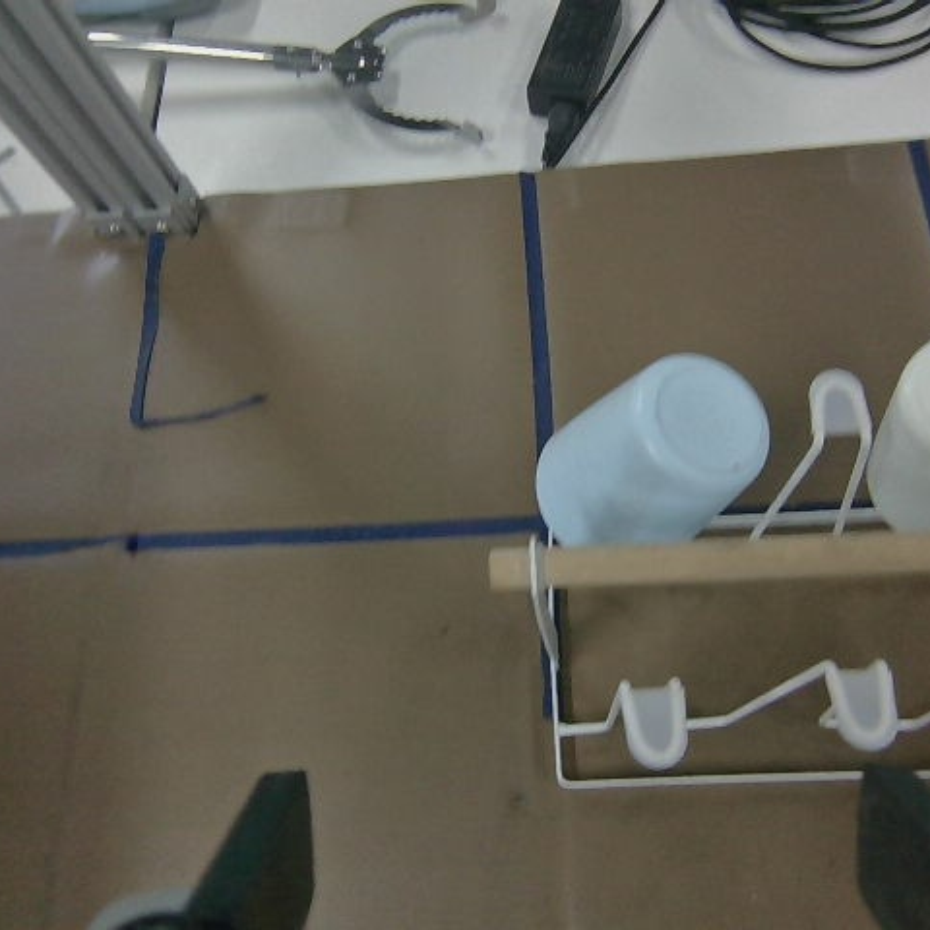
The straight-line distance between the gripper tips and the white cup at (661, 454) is 184 millimetres.
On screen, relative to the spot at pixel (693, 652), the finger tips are lower.
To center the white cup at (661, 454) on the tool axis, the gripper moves 41 millimetres to the right and 43 millimetres up.
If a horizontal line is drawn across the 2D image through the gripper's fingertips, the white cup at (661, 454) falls above it.
